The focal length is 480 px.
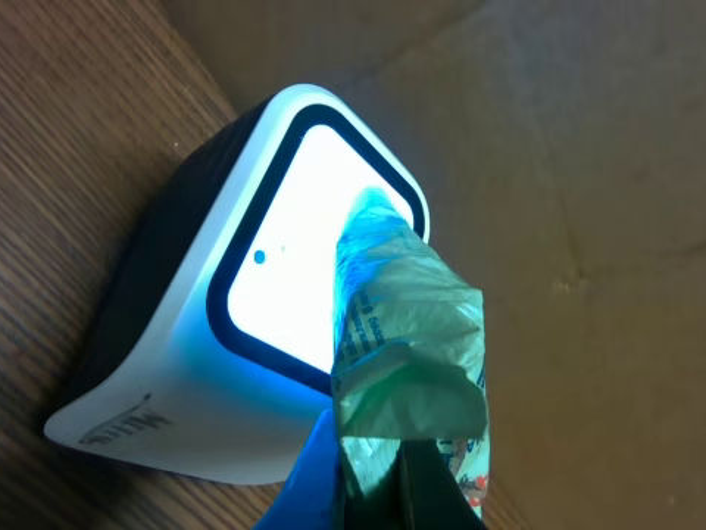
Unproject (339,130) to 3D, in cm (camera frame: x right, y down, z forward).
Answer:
(-0.4, -4.5, 16.1)

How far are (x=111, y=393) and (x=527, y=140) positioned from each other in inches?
7.72

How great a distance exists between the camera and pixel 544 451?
33.3 cm

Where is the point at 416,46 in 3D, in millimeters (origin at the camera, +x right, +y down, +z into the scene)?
(30, -101, 218)

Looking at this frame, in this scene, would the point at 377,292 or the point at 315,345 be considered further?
the point at 315,345

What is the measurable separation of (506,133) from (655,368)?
0.163 m

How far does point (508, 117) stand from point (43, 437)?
8.50 inches

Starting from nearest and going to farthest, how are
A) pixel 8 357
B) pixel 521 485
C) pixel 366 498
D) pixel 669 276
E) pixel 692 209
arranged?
pixel 366 498 → pixel 8 357 → pixel 692 209 → pixel 669 276 → pixel 521 485

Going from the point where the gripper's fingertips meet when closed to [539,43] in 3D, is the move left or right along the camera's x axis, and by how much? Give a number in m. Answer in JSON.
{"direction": "right", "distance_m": 0.073}

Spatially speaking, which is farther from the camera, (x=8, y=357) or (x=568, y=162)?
(x=568, y=162)

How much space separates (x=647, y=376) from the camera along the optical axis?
26.6 centimetres

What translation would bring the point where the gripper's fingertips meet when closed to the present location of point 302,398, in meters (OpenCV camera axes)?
(-0.022, 0.006, 0.050)

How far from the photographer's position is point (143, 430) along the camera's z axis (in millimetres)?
136

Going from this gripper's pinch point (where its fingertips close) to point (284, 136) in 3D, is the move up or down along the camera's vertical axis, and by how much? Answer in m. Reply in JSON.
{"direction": "up", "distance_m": 0.073}

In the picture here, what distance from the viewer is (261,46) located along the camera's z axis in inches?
9.51

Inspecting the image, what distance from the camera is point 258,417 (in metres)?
0.141

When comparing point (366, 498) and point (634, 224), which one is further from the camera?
point (634, 224)

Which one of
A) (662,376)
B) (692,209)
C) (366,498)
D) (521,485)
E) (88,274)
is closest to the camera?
(366,498)

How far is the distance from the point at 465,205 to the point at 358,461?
0.200m

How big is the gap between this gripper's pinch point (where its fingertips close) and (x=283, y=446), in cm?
7.0

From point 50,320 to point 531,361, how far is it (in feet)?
0.829

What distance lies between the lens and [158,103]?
0.215 m

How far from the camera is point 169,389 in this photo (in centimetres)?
12.4

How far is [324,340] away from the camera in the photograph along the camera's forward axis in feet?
0.499

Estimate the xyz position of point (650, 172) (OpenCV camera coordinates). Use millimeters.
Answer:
(136, -42, 206)

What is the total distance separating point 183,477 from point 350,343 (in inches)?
4.89

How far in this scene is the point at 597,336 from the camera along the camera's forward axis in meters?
0.265
